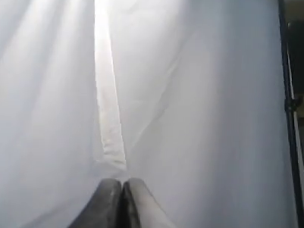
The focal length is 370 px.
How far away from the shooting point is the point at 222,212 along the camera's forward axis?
44.53 inches

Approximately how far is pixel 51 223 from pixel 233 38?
30.32 inches

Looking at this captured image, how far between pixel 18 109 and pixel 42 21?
26.9 cm

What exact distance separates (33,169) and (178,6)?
651mm

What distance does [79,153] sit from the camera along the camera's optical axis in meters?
1.093

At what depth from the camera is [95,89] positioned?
109.4cm

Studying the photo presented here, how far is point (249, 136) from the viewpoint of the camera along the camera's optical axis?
1133mm

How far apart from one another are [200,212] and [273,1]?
2.132 ft

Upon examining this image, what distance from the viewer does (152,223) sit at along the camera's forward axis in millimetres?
87

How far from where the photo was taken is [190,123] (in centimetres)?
113.2

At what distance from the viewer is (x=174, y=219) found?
1.117 m

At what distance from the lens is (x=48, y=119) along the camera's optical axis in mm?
1085

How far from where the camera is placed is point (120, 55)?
3.652ft

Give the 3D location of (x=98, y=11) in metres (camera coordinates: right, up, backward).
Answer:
(-0.157, 0.305, -1.103)

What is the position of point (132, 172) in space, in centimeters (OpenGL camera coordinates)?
(-5.9, -17.7, -111.4)

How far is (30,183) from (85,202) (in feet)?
0.571

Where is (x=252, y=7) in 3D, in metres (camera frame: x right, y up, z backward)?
(0.291, 0.309, -1.133)

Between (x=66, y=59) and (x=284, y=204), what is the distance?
0.769 meters
